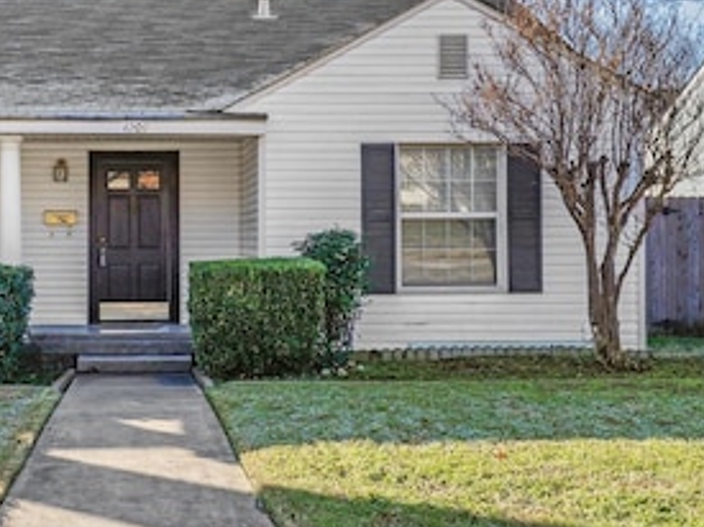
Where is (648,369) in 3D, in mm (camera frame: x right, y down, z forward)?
(2831, 1011, 10606)

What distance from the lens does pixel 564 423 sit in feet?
24.9

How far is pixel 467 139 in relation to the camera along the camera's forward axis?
11283mm

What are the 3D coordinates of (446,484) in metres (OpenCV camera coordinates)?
(0.48, 1.16, 5.60)

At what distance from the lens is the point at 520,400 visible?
8490 millimetres

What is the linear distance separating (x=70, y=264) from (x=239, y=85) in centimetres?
304

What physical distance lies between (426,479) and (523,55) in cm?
642

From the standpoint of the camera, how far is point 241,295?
9589 mm

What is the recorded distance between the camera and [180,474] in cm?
600

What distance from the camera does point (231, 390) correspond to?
8789mm

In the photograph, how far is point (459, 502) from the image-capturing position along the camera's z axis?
5261 mm

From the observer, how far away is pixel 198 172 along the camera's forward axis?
12.5 meters

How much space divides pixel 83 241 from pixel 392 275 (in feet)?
12.7

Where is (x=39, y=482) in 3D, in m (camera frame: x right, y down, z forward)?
(-1.77, 1.25, 5.66)

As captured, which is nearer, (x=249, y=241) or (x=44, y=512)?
(x=44, y=512)

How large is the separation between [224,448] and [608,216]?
5.25 metres

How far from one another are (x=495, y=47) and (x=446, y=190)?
5.36ft

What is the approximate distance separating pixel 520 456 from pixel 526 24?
17.6ft

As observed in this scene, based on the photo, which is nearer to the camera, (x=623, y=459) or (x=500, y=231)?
(x=623, y=459)

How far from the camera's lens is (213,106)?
11.5 meters

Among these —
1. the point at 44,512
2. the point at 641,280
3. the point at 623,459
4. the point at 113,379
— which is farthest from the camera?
the point at 641,280

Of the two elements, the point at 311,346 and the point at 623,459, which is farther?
the point at 311,346

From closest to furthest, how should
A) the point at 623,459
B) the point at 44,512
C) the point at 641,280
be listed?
the point at 44,512 → the point at 623,459 → the point at 641,280
